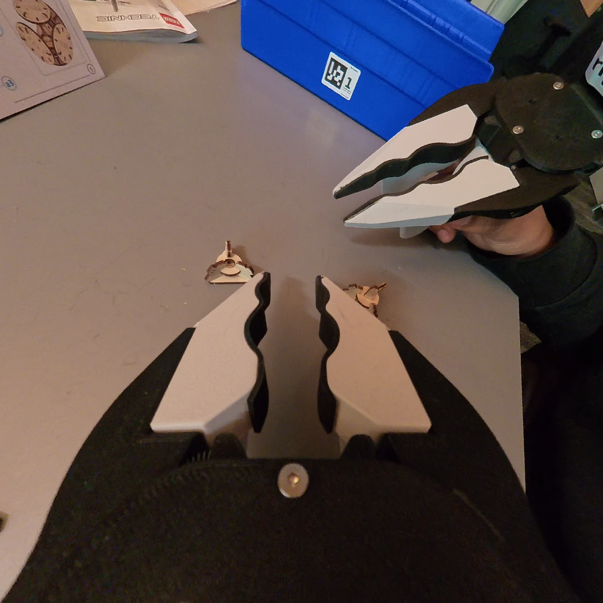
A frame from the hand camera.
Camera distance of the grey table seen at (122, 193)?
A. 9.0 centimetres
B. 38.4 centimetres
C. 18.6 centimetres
C
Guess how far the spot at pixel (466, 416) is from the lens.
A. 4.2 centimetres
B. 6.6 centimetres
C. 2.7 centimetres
B
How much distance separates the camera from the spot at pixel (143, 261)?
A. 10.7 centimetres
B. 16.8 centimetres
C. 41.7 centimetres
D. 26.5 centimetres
B
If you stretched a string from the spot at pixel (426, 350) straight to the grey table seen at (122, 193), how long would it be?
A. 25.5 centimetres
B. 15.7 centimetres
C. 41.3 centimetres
A
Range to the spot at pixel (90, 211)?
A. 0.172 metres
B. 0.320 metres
A
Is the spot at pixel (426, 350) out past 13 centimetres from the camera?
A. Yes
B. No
A
